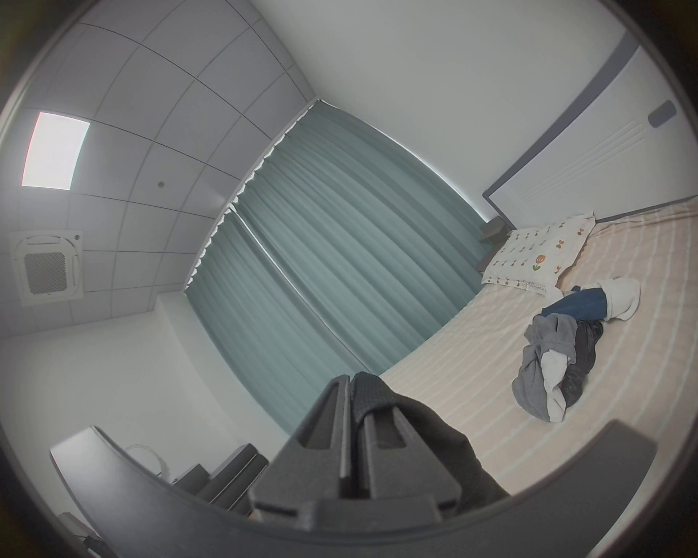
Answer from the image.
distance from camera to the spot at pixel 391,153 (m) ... 1.5
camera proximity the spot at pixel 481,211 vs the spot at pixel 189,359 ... spot at pixel 481,211
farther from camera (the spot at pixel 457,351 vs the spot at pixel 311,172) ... spot at pixel 311,172
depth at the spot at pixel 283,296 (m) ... 1.9
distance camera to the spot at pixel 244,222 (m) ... 2.0
